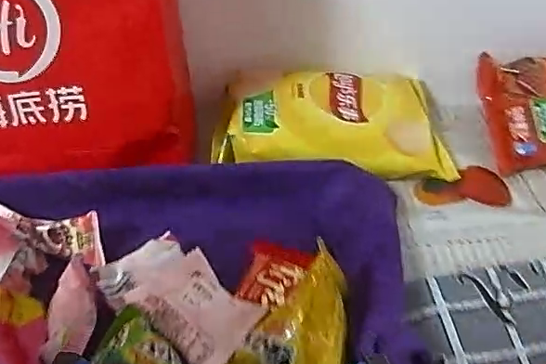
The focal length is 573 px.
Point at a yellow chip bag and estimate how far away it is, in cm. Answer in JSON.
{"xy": [341, 124], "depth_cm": 43.1}
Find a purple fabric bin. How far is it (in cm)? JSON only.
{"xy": [359, 221], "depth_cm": 36.9}
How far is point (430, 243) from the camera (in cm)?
37.9
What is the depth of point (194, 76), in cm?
49.5
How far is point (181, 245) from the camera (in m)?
0.394
